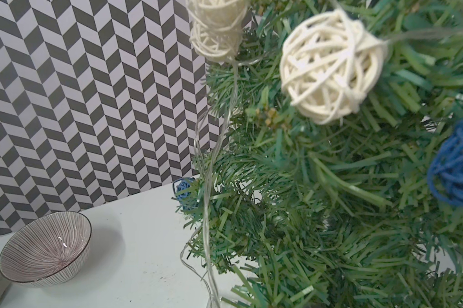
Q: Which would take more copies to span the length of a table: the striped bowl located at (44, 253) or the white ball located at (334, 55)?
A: the white ball
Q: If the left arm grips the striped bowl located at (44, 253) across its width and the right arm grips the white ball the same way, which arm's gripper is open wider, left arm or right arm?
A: left arm
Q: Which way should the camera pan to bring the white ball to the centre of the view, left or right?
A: right
